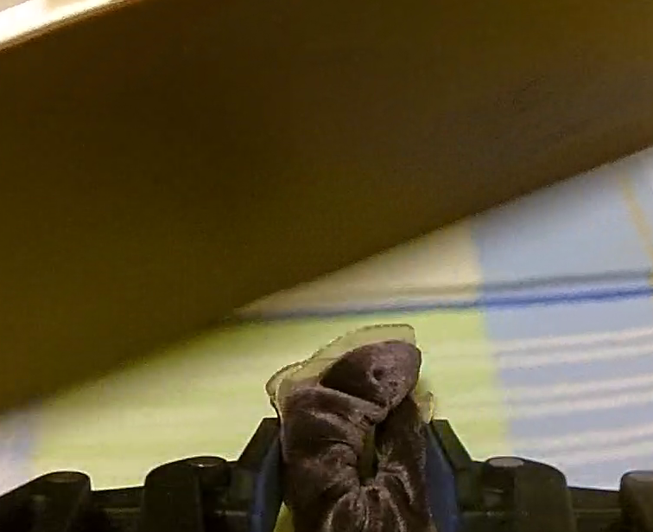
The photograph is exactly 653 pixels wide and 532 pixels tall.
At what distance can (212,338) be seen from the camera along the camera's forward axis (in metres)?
0.206

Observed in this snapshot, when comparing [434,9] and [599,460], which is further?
[599,460]

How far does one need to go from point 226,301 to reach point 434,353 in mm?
68

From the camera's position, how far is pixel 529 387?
0.194 meters

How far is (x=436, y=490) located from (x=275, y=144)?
3.48 inches

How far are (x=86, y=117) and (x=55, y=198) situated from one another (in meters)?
0.023

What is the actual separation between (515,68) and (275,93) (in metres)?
0.073

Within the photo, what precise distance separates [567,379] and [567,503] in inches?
4.66

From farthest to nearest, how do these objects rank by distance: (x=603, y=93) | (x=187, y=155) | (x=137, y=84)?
(x=603, y=93) > (x=187, y=155) > (x=137, y=84)

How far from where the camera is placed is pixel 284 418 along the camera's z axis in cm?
14.1

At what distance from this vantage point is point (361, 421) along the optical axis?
0.464 feet

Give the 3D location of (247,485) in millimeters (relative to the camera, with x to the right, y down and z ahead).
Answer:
(-14, 38, 107)

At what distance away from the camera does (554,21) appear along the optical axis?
0.163 m

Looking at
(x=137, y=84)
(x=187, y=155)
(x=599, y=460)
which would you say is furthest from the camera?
(x=599, y=460)

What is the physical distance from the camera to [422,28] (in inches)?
5.71

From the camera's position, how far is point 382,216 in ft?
0.667

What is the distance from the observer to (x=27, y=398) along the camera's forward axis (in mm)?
192

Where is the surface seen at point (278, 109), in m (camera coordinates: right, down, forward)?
(-0.011, -0.036, 0.146)

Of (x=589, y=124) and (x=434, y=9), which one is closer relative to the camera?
(x=434, y=9)

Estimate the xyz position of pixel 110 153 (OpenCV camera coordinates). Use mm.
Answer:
(-47, -24, 133)

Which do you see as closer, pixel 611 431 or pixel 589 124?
pixel 611 431

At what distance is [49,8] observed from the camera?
0.848 ft

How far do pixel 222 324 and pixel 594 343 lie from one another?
12.4 cm
